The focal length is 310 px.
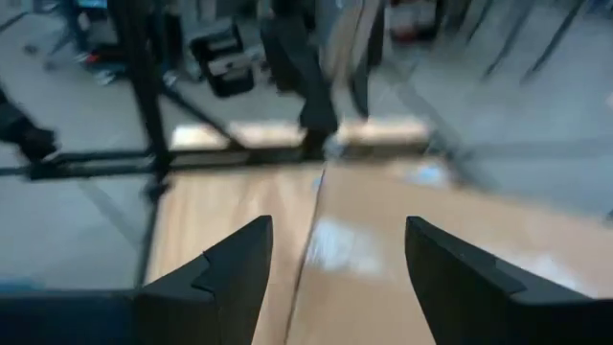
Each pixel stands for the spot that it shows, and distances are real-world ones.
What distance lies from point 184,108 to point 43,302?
2.107ft

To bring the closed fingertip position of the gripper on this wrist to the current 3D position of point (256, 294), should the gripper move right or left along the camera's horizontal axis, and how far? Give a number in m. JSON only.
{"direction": "left", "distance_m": 0.025}

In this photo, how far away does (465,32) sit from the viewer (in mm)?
4095

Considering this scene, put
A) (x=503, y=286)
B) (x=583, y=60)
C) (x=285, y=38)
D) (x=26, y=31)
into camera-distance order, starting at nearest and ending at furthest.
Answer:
1. (x=503, y=286)
2. (x=285, y=38)
3. (x=26, y=31)
4. (x=583, y=60)

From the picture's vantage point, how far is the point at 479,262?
7.1 cm

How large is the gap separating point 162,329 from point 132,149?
31.93 inches

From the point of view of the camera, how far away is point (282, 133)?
2.918 ft

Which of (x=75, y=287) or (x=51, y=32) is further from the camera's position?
(x=51, y=32)

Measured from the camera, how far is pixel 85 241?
1343 millimetres

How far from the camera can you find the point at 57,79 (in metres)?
2.232

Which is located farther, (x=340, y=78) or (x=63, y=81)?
(x=63, y=81)

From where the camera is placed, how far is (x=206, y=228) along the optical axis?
0.624 meters

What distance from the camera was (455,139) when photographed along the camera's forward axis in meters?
2.361

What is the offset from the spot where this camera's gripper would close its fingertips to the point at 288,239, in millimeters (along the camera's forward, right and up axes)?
(520, -50, -112)

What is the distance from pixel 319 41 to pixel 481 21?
4.432 meters

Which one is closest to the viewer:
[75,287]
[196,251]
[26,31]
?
[196,251]

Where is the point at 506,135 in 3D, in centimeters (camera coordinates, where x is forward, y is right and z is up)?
(249.3, 160.4, 31.5)

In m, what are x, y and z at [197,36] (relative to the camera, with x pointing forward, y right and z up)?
(0.211, -0.075, 0.094)

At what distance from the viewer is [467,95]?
2.955 meters

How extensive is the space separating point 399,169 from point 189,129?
0.583 metres

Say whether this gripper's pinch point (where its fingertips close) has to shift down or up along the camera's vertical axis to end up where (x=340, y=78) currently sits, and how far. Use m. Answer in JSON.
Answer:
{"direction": "up", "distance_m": 0.086}

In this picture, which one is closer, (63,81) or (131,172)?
(131,172)

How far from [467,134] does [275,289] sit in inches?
93.12

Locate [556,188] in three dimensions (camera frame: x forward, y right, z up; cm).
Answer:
(206.8, 167.6, -9.2)

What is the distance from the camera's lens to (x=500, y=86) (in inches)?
125.39

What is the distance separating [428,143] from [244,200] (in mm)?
569

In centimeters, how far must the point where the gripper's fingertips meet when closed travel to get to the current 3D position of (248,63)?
16.7
